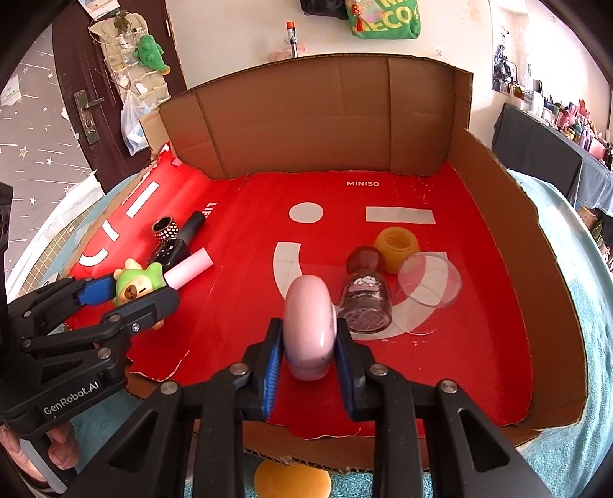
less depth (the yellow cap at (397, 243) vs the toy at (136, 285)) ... the toy
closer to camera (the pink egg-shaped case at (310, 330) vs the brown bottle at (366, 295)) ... the pink egg-shaped case
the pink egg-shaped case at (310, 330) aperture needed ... 25 millimetres
